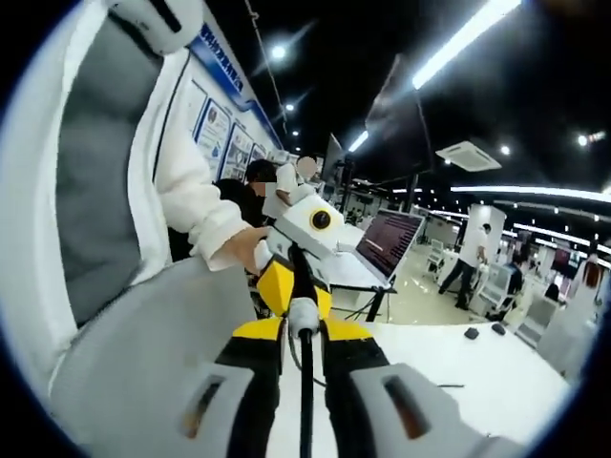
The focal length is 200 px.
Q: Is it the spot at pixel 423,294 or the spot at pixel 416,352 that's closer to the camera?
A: the spot at pixel 416,352
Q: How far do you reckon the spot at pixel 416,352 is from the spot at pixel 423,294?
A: 325.0 cm
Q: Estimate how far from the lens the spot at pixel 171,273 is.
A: 23.1 cm
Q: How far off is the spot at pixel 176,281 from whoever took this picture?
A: 23.8 cm
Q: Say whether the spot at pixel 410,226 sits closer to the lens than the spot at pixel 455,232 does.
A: yes
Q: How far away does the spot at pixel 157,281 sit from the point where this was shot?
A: 19.9 cm
